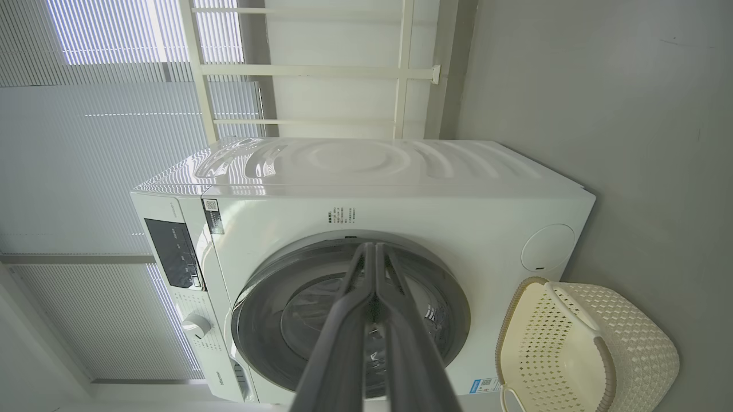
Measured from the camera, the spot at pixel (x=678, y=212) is 0.35 m away.
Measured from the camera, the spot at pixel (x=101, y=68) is 1.09 m away.
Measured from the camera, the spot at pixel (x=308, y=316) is 0.56 m away.
